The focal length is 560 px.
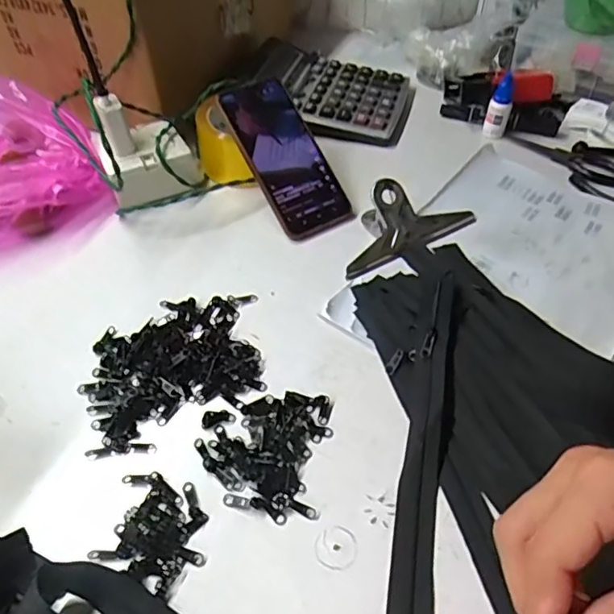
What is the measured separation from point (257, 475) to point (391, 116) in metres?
0.466

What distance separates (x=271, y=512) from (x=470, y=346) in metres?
0.190

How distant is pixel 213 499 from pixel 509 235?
365 millimetres

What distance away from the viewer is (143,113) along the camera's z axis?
23.70 inches

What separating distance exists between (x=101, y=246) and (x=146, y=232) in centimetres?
4.5

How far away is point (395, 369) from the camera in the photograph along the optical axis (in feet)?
1.400

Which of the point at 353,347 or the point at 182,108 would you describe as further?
the point at 182,108

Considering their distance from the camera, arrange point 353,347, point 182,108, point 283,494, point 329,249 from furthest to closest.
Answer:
point 182,108 → point 329,249 → point 353,347 → point 283,494

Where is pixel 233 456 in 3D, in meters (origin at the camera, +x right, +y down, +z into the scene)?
(-0.051, 0.103, 0.386)

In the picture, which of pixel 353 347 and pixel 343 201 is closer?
pixel 353 347

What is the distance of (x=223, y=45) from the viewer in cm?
68.3

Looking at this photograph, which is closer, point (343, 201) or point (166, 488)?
point (166, 488)

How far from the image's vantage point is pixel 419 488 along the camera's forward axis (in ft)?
1.208

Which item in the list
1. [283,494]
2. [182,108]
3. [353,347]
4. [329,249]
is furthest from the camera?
[182,108]

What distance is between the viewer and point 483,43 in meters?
0.770

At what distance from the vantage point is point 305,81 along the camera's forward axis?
70.1 centimetres

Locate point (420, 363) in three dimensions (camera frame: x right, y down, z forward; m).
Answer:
(0.084, 0.042, 0.415)

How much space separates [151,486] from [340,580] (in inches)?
5.34

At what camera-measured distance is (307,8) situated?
839mm

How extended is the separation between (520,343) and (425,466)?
0.128 meters

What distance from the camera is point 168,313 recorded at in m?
0.474

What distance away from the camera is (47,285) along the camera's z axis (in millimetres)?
509

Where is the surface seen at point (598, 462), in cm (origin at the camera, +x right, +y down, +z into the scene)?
(12.5, 6.6, 24.0)
